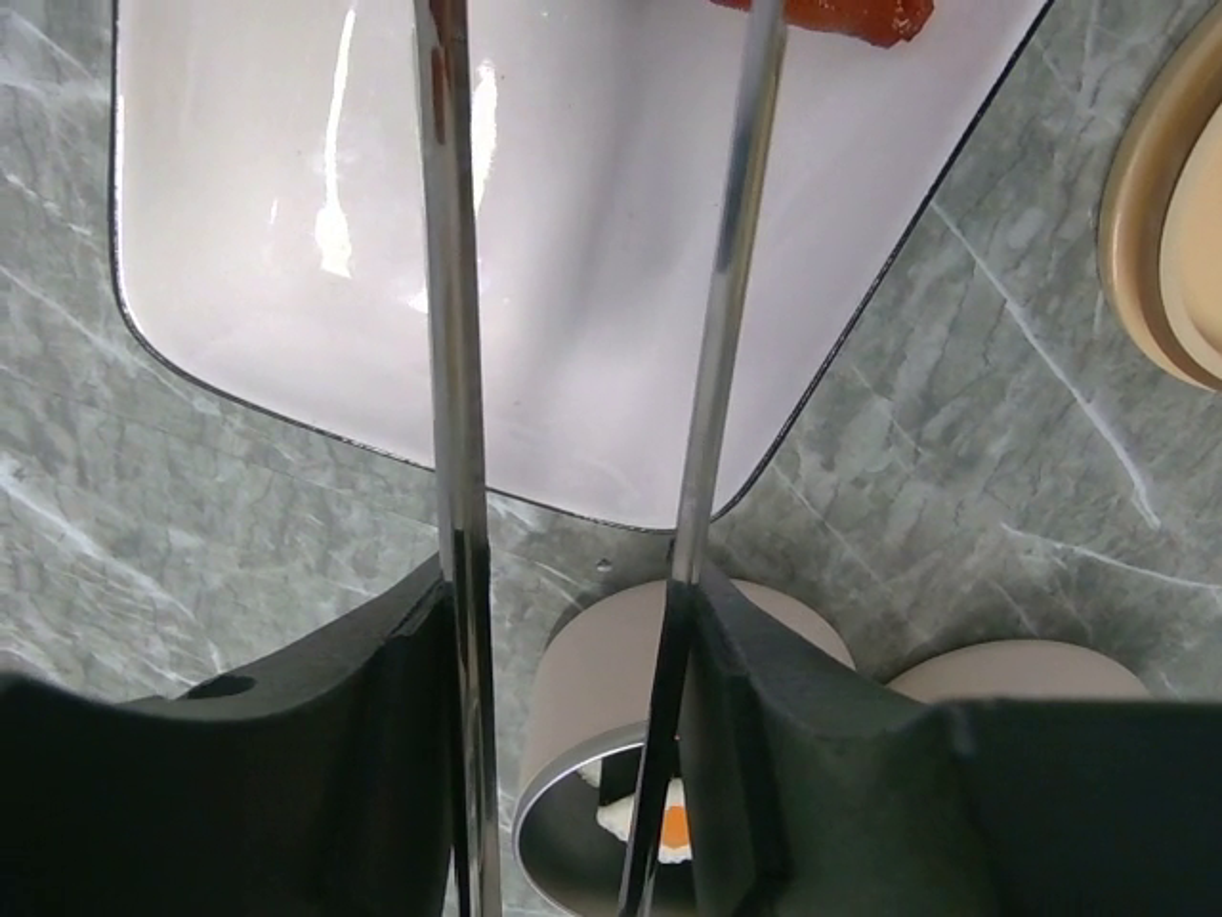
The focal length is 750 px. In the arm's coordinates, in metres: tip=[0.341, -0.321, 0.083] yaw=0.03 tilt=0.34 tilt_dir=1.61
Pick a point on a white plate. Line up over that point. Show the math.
White plate: at (270, 249)
Where the gripper would land: (588, 435)
Error right in the picture: about -0.071 m
Error up in the picture: about 0.047 m
Picture right, in the arm's axes = (cos(yaw), sin(yaw)) = (cos(0.03), sin(0.03)) = (1.000, 0.030)
Picture up, in the arm's axes = (-sin(yaw), cos(yaw)) = (-0.030, 1.000)
Move = error right * picture right + error up * picture up = -0.071 * (1.000, 0.030) + 0.047 * (-0.030, 1.000) = (-0.072, 0.045) m
Goal = tip + move = (0.341, -0.321) + (-0.072, 0.045) = (0.269, -0.276) m
Length of the move = sqrt((-0.072)^2 + 0.045^2) = 0.085 m
Already lined up (within 0.02 m)? 0.085 >= 0.02, so no
